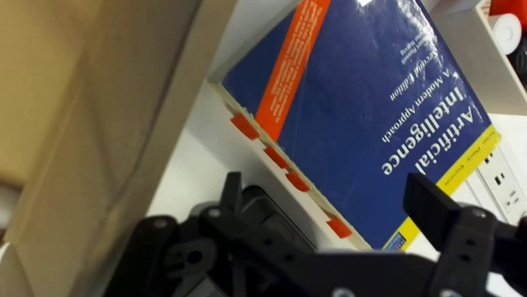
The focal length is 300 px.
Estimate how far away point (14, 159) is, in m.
0.220
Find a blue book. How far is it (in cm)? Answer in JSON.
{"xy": [348, 89], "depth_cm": 26.3}
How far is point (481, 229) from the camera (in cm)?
10.3
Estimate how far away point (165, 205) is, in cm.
27.5
